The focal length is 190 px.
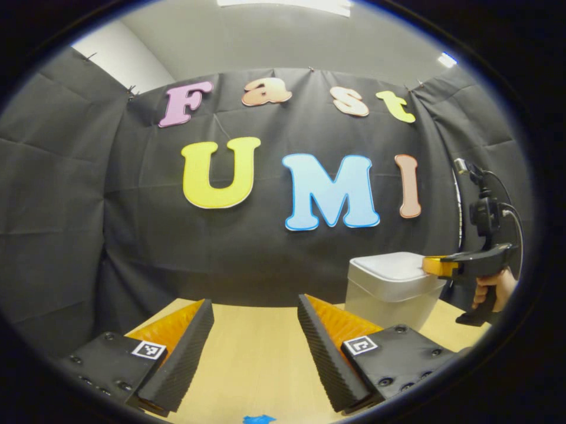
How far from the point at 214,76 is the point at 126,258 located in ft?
4.269

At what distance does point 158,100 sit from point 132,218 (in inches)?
32.93

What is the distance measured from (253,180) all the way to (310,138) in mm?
356

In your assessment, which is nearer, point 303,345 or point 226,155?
point 303,345

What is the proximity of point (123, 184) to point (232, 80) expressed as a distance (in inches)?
35.58

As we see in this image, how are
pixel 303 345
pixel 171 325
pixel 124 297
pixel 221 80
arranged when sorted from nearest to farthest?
pixel 171 325
pixel 303 345
pixel 124 297
pixel 221 80

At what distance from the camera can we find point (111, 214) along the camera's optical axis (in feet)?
2.242

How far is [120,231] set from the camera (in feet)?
2.245

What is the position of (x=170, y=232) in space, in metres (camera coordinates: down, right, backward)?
(0.101, -0.492, -0.717)

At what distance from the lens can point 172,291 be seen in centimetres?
69.8

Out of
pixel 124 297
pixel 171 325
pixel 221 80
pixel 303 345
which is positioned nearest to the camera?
pixel 171 325

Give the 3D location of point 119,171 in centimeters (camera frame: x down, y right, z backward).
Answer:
(-26.6, -85.5, -70.8)

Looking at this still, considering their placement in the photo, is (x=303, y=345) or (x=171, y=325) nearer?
(x=171, y=325)

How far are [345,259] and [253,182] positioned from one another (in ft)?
1.803

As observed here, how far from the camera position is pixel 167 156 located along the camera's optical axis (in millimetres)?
745

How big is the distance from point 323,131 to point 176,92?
0.899 meters

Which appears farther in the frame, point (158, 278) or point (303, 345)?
point (158, 278)

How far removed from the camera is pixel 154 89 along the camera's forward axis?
2.544ft

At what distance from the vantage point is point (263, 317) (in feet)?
2.109

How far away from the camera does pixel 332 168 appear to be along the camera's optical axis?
0.812 m

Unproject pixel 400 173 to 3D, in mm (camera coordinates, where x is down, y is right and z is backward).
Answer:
(-231, 638, -850)

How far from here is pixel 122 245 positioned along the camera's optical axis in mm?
680

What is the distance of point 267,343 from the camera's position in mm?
459
